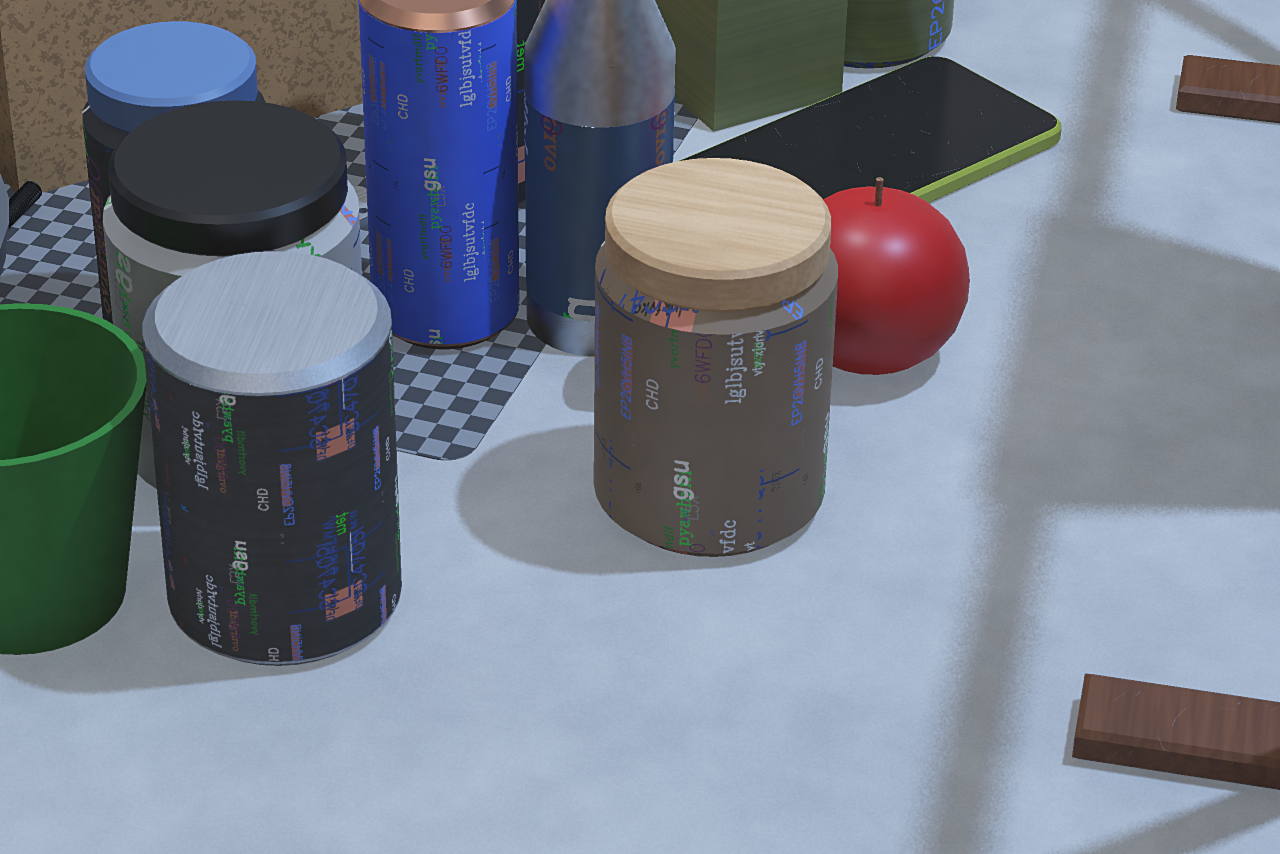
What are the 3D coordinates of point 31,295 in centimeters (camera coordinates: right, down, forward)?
(-22.1, -4.8, 113.1)

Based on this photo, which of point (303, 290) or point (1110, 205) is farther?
point (1110, 205)

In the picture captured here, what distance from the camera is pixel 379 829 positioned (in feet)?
2.972

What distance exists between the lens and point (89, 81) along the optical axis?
1037 mm

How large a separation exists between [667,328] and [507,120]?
141 mm

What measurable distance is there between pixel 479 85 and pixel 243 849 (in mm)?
285

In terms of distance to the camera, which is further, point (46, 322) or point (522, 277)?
point (522, 277)

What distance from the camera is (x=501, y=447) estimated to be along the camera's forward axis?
106.0 cm

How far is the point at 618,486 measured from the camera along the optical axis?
1.007 metres

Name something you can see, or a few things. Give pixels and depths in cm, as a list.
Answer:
- can (275, 456): 91.3 cm

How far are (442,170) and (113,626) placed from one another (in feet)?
0.644

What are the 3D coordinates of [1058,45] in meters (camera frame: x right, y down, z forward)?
(0.174, -0.159, 1.297)

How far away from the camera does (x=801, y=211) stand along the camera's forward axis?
3.200 ft

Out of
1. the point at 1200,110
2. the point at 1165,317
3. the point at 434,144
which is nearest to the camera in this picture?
the point at 434,144

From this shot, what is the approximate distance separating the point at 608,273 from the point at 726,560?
105 mm

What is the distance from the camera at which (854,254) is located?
106.0cm

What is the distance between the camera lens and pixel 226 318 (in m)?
0.924

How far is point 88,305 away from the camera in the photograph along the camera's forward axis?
1.126 metres
